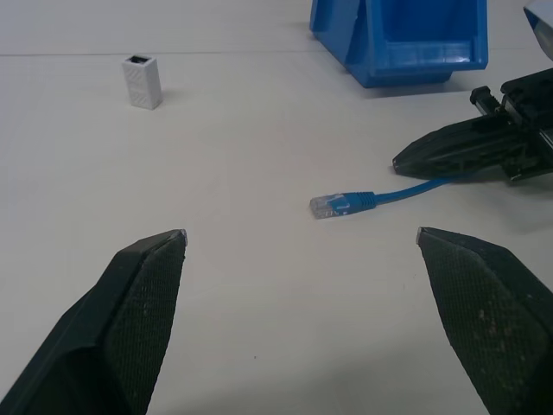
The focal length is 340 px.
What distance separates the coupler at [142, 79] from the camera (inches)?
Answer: I'd say 9.4 inches.
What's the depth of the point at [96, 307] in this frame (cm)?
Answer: Its depth is about 6.2 centimeters.
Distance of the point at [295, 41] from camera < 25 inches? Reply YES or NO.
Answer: YES
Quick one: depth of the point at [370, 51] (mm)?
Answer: It's 282 millimeters away.
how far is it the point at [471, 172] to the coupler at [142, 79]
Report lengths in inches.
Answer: I get 9.6 inches.
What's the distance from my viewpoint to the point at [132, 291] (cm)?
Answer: It's roughly 6.6 centimeters from the lens.
